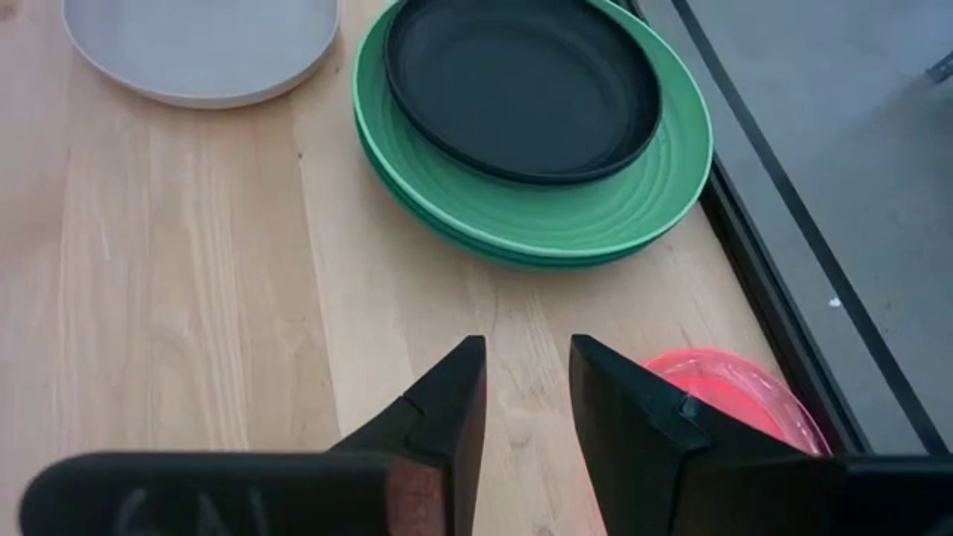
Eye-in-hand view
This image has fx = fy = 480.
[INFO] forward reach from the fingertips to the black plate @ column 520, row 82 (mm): 279
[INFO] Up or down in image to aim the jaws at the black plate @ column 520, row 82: up
